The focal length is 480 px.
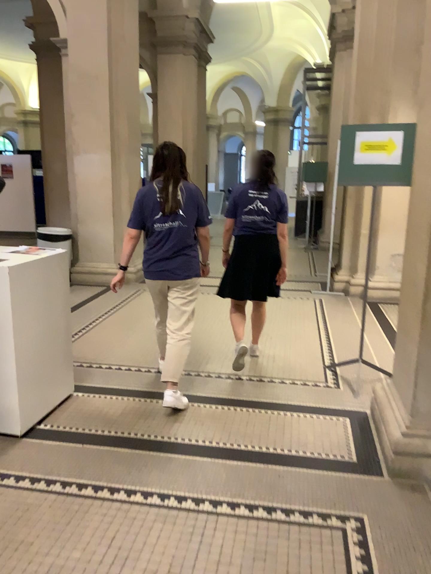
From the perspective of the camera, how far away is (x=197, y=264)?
3.08m

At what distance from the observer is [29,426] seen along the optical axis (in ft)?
9.05

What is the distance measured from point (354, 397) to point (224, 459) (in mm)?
1160

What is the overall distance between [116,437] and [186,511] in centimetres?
72

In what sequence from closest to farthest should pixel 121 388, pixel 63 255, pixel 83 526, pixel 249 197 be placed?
pixel 83 526 < pixel 63 255 < pixel 121 388 < pixel 249 197

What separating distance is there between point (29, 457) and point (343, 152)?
2.76m

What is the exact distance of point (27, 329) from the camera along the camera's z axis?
265 centimetres

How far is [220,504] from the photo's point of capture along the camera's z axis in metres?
2.16

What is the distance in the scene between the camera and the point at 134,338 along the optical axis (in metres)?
4.29

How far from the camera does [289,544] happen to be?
6.41 feet

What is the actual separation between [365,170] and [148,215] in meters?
1.51

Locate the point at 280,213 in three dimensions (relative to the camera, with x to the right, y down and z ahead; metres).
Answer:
(0.49, -0.51, 3.59)

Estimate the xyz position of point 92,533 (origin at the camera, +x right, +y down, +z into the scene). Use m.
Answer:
(-0.51, 1.05, 1.99)

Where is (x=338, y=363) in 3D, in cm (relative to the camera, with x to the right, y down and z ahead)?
(98, 65, 376)

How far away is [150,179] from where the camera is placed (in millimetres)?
3027

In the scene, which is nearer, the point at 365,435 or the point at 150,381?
the point at 365,435

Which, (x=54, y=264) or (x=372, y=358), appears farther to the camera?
(x=372, y=358)

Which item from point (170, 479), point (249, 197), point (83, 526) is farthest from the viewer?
point (249, 197)

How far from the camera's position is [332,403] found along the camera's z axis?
3.15 metres

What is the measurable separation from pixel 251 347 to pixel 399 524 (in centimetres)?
208

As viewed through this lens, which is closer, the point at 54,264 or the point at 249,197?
the point at 54,264

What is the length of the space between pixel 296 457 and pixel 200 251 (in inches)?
54.0

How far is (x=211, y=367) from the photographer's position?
3.75 metres
